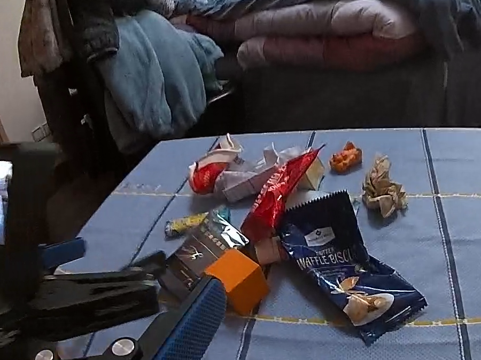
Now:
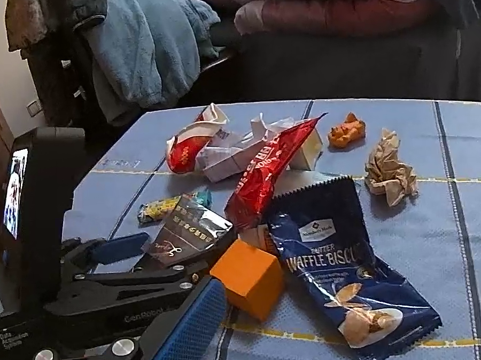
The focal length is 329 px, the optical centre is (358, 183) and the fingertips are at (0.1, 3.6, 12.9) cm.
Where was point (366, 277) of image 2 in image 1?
[362, 271]
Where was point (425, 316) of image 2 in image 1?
[413, 298]
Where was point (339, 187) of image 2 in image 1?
[336, 200]
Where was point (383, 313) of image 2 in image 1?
[378, 296]
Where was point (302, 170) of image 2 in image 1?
[307, 190]
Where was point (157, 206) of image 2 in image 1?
[183, 222]
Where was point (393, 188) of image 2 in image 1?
[385, 202]
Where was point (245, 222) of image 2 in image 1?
[260, 235]
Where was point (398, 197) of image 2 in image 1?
[391, 209]
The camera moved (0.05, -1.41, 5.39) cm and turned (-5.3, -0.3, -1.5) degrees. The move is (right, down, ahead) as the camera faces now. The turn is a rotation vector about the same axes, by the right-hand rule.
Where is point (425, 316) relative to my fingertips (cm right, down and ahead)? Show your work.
Same point in image 1: (413, 298)
Lens distortion: large, but it has little effect on this depth
Corrected for the turn = (413, 298) rotated by (5.3, 0.3, 1.5) degrees = (411, 266)
Shift in y = 266 - 316 = -50 px
Pixels from centre = 266 - 183 = 83 px
Depth = (focal length * move down - pixels from centre * move ahead) / shift = (329 * (-1.41) - 83 * 5.39) / (-50) = (-463.89 - 447.37) / (-50) = -911.26 / (-50) = 18.2 cm
Right of the camera ≈ 4.0 cm
Down from the camera ≈ 7.9 cm
Offset = (right, down, depth) - fingertips = (4.0, 7.9, 18.2) - (0.1, 3.6, 12.9) = (3.9, 4.3, 5.3) cm
Is that point where the fingertips would close? no
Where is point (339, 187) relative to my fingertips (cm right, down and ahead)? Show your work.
Same point in image 1: (336, 200)
Lens distortion: small
Corrected for the turn = (336, 200) rotated by (5.3, 0.3, 1.5) degrees = (338, 169)
Shift in y = 169 - 187 = -18 px
Pixels from centre = 169 - 183 = -14 px
Depth = (focal length * move down - pixels from centre * move ahead) / shift = (329 * (-1.41) - (-14) * 5.39) / (-18) = (-463.89 - (-75.46)) / (-18) = -388.43 / (-18) = 21.6 cm
Right of the camera = (x - centre x) * depth / focal length = (339 - 358) * 21.6 / 329 = -1.2 cm
Down from the camera = (y - centre y) * depth / focal length = (187 - 183) * 21.6 / 329 = 0.3 cm
Offset = (right, down, depth) - fingertips = (-1.2, 0.3, 21.6) - (0.1, 3.6, 12.9) = (-1.3, -3.3, 8.7) cm
Is that point where the fingertips would close? no
